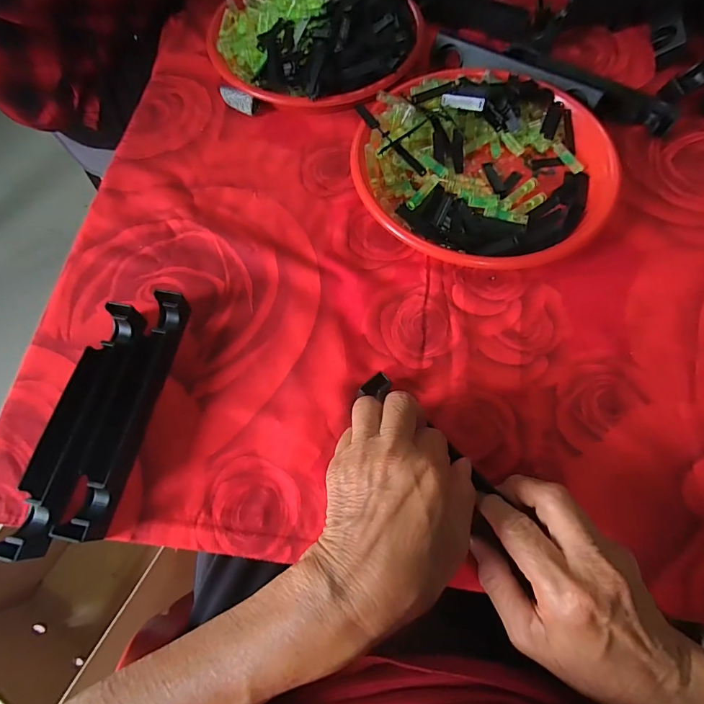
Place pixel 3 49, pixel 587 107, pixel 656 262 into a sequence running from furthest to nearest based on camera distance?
pixel 3 49, pixel 587 107, pixel 656 262

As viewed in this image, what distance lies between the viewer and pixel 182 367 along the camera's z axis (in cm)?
34.7

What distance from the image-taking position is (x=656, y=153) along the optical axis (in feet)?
1.433

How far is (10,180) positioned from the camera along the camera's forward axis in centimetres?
109.7

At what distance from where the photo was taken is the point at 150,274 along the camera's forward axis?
15.06 inches

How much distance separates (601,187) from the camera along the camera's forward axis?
1.317 ft

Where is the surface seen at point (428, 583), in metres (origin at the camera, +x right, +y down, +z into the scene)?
(0.040, 0.122, 0.217)

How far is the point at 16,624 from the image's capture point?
0.638 m

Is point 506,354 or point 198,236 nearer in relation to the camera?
point 506,354

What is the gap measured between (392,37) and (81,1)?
35.4 centimetres

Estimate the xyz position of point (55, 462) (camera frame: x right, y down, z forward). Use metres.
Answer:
(-0.215, 0.080, 0.286)

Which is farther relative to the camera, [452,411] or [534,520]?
[452,411]

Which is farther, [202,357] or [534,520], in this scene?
[202,357]

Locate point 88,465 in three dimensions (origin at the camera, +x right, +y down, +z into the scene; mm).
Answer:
(-194, 83, 291)

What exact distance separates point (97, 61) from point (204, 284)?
1.415ft

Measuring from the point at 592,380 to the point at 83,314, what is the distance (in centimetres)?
45.4

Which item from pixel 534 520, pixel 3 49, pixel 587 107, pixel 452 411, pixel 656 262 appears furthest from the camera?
pixel 3 49

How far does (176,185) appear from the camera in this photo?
42.1cm

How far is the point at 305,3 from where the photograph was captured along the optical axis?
1.521 ft

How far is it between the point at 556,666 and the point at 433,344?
0.739ft

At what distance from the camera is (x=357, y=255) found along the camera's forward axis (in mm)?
390

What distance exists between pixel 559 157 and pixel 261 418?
1.323 feet

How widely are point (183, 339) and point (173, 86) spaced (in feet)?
1.125
